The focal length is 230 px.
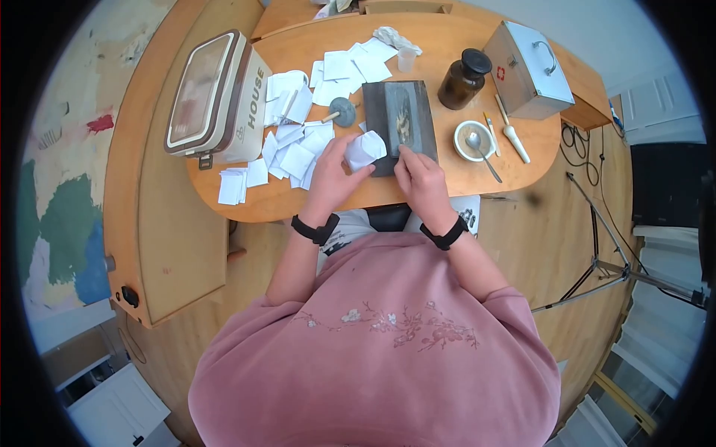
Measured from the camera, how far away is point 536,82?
312 mm

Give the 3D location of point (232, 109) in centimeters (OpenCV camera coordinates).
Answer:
(-26.2, -23.1, 34.2)

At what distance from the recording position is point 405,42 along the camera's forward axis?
444mm

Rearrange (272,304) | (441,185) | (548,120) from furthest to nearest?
(548,120)
(272,304)
(441,185)

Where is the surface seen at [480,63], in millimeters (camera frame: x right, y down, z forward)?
(211, -309, 302)

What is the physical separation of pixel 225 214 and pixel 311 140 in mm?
298

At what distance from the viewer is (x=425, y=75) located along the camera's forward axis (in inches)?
18.45

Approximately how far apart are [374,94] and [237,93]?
0.296 m

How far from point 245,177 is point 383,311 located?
1.508 feet

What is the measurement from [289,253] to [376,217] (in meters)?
0.359

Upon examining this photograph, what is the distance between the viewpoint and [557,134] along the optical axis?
1.498 feet

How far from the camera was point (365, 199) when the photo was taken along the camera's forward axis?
53.1cm

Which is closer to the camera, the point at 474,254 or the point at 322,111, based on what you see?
the point at 474,254

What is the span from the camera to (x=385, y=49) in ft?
1.497

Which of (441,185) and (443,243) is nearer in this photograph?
(441,185)

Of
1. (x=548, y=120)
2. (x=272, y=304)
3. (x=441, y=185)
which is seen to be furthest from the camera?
(x=548, y=120)

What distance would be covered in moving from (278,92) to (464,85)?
0.419 metres

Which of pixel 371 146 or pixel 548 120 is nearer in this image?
pixel 371 146

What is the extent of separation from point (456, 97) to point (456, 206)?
10.77 inches

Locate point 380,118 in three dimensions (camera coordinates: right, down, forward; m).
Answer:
(0.028, -0.241, 0.456)

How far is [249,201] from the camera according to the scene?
51.8 cm

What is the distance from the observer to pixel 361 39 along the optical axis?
455mm

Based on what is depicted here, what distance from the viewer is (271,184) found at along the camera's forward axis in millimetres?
520
